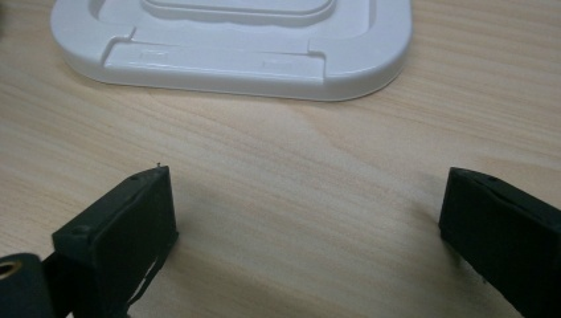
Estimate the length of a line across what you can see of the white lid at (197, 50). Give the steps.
Physical size ≈ 14.5 cm
Endpoints: (64, 50), (406, 50)
Size in the image = 406 − 64 = 342 px
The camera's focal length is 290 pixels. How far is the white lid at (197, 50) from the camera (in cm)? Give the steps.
Distance = focal length × physical size ÷ size in the image = 290 × 14.5 ÷ 342 = 12.3 cm
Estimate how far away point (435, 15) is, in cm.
14.8
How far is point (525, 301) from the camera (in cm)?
6.1
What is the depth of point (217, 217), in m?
0.100
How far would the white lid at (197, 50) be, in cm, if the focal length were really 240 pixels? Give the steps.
Distance = focal length × physical size ÷ size in the image = 240 × 14.5 ÷ 342 = 10.2 cm
